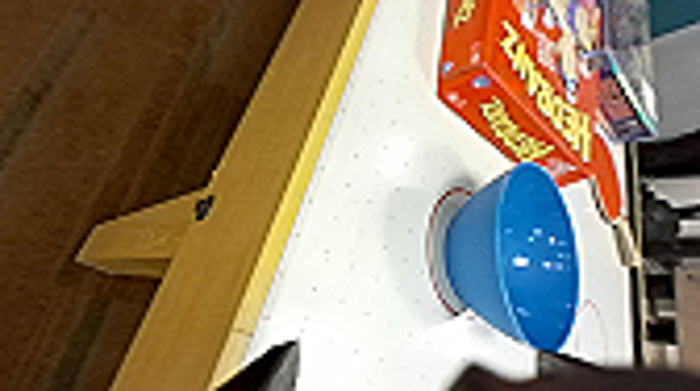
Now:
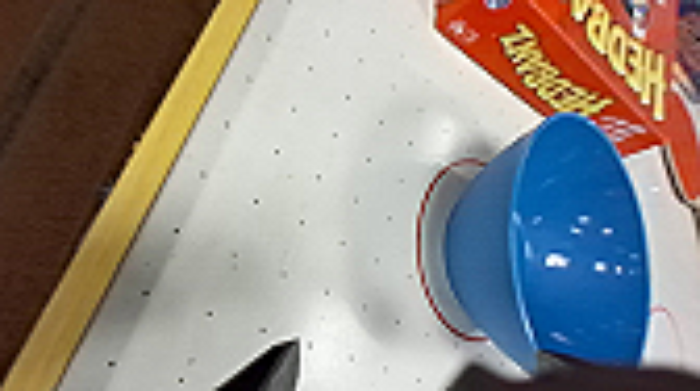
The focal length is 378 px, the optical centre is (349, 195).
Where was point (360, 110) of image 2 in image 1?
[393, 155]
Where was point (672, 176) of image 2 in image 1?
[598, 201]
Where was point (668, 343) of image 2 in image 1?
[594, 330]
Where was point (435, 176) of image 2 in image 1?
[437, 202]
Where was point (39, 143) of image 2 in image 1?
[38, 156]
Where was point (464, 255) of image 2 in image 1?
[462, 255]
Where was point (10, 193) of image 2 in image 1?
[8, 203]
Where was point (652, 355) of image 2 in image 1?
[580, 337]
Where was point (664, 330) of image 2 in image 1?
[591, 319]
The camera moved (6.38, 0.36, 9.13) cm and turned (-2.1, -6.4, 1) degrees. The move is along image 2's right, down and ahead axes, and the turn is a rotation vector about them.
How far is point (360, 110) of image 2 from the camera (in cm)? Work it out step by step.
Match in image 1: (393, 155)
Lens distortion: small
Without the rotation = (393, 155) rotated by (2.1, 6.4, -1) degrees = (436, 139)
Parallax in x = 436 - 360 = 76 px
Pixels from centre = 436 - 349 = 87 px
Depth = (focal length * move right - pixels from centre * move ahead) / parallax = (378 * 6.38 - 87 * 9.13) / 76 = (2411.64 - 794.31) / 76 = 1617.33 / 76 = 21.3 cm
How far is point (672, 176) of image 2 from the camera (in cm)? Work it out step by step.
Match in image 1: (598, 201)
Lens distortion: small
Without the rotation = (598, 201) rotated by (2.1, 6.4, -1) degrees = (664, 182)
Parallax in x = 664 - 672 = -8 px, too small to triangulate
Estimated depth: about 51.1 cm
